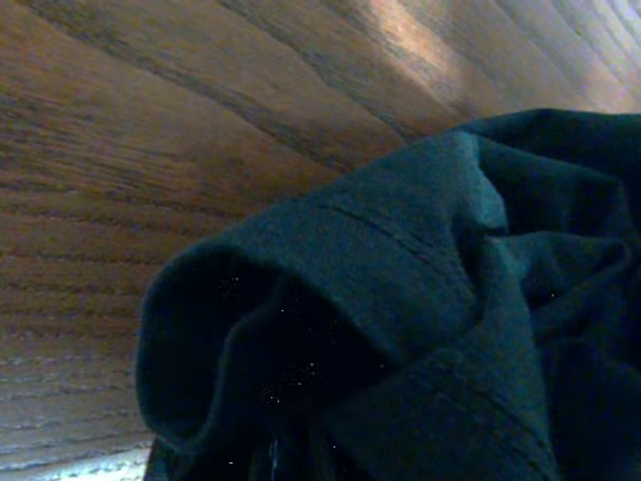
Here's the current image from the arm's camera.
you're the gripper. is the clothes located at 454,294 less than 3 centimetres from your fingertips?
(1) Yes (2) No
(2)
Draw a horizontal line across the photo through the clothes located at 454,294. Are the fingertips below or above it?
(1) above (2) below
(2)
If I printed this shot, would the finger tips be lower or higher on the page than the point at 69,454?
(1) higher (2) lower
(1)
